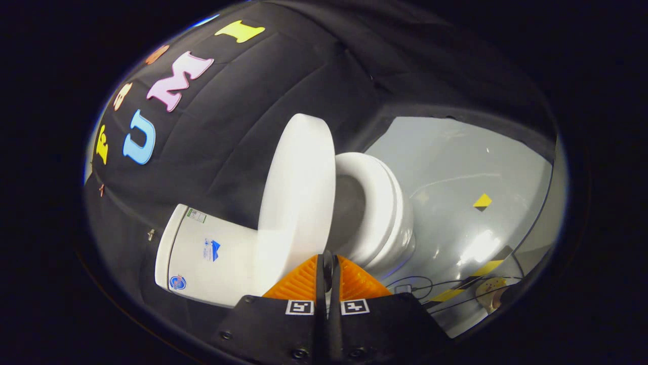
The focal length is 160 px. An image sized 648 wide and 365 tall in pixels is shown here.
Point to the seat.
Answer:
(374, 203)

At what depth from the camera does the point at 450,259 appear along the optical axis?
0.259 m

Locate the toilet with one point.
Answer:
[212,253]

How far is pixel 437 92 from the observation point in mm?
519

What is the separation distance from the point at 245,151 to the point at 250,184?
8.73 inches

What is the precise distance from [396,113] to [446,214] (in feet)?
2.452

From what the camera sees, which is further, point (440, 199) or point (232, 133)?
point (232, 133)

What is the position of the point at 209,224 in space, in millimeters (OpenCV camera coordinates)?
(-423, 159, 445)

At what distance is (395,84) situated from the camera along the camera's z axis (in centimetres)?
67.1

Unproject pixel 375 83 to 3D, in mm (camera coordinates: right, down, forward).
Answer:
(285, -701, 770)

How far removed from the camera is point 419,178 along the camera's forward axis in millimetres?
489

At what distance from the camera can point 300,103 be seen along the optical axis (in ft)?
2.342

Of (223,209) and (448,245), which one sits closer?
(448,245)

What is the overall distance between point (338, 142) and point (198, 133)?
2.602 ft

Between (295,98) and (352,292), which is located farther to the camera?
(295,98)

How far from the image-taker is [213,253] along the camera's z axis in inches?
14.41

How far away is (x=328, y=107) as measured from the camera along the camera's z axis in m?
0.789

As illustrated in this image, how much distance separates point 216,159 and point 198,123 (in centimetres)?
24.3

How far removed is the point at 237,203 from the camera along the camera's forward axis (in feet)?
2.838
